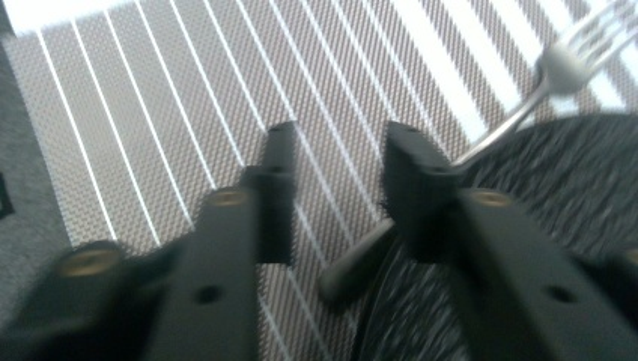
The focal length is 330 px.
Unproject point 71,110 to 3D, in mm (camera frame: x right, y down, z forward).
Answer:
(-93, -26, 122)

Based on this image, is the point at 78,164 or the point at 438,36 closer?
the point at 78,164

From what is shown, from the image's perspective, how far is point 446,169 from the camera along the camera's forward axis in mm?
81

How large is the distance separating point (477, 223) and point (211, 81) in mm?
108

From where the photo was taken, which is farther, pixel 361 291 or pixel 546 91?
pixel 546 91

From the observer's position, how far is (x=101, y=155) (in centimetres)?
12.0

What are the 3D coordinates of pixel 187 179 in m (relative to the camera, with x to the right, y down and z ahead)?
(-0.049, 0.000, 0.121)

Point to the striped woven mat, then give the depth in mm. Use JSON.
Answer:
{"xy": [149, 113], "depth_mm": 124}

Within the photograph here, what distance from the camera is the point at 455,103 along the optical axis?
139mm

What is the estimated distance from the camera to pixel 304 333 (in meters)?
0.116

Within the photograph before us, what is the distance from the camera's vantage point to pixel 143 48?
5.05 inches

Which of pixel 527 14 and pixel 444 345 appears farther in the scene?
pixel 527 14

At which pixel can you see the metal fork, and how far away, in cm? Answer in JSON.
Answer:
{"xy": [566, 71], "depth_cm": 14.4}

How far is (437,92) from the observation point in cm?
13.9

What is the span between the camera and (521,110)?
14.1cm

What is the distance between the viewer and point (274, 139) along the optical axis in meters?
0.100

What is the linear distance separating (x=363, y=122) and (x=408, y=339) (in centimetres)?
8.0

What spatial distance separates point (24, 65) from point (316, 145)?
115 mm
